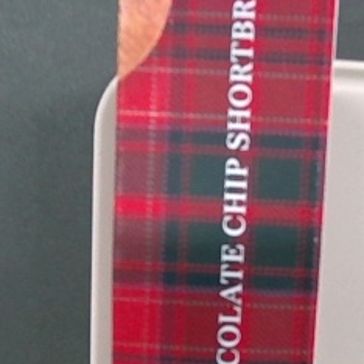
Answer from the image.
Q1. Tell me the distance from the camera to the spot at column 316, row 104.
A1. 11.1 centimetres.

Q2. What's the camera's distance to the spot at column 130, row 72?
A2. 11.5 centimetres.

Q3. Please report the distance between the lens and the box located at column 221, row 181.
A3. 11.2 centimetres.

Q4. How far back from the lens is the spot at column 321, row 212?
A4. 11.1 centimetres.

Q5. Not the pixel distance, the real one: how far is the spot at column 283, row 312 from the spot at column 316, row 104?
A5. 3.9 centimetres.

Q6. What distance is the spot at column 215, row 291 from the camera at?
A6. 11.2 centimetres.

